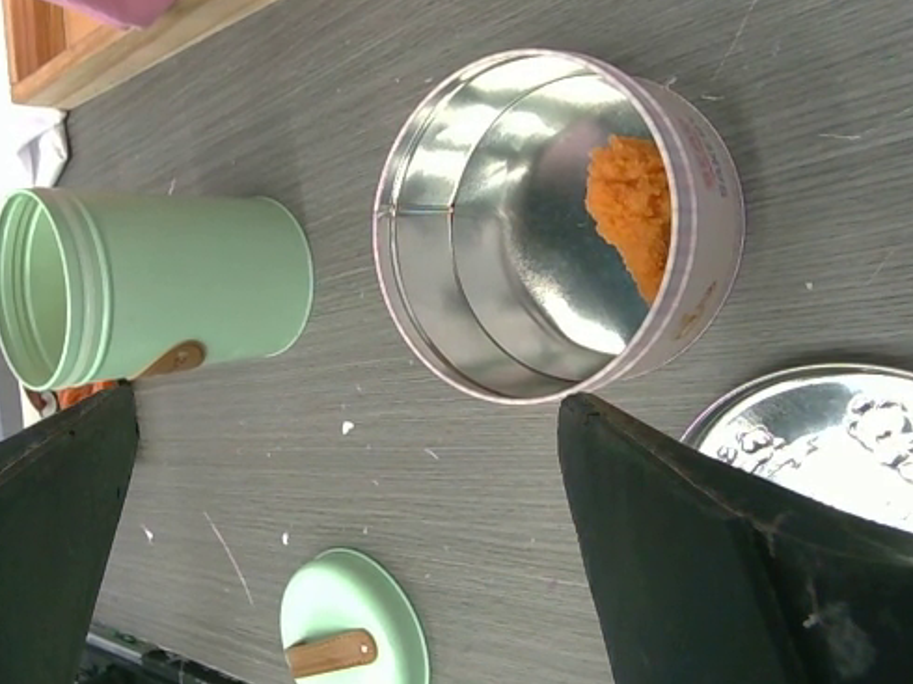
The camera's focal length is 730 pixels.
To get the round metal tin at x=852, y=437 onto the food at x=628, y=200, is the required image direction down or up? up
Would a 7cm advance along the gripper axis leave the fingertips short of the level of the round metal tin at x=852, y=437? Write 1 for yes and 0 for no. 0
Horizontal direction for moving the food at x=628, y=200 to the round metal tin at x=852, y=437? (left/right) right
Moving 20cm along the pointing direction, do the gripper's fingertips undershoot the food at x=628, y=200? Write 1 for yes and 0 for no. 0
